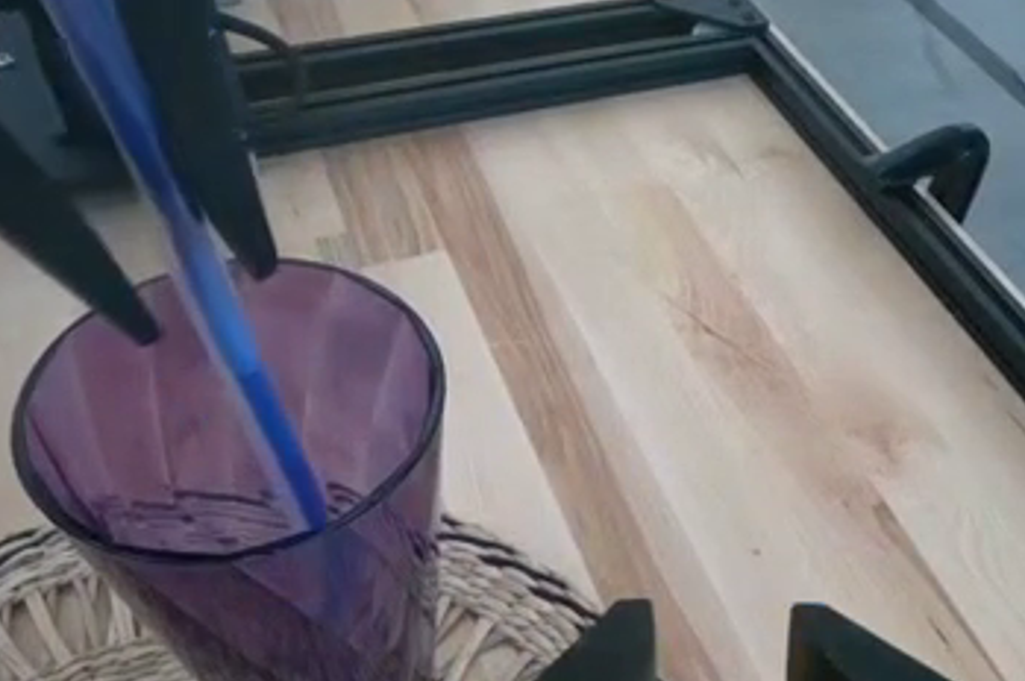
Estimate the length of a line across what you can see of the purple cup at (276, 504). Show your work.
Actual size ≈ 8.5 cm
Edge pixels: (148, 622), (438, 356)
Size in pixels = √((438 - 148)² + (622 - 356)²) = 394 px
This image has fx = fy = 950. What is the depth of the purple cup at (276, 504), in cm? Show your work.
Distance = focal length · actual size / size in pixels = 950 · 8.5 / 394 = 20.5 cm
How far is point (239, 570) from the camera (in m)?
0.182
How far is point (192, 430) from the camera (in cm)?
24.4
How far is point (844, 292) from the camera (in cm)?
47.5
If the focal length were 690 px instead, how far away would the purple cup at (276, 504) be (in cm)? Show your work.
Distance = focal length · actual size / size in pixels = 690 · 8.5 / 394 = 14.9 cm
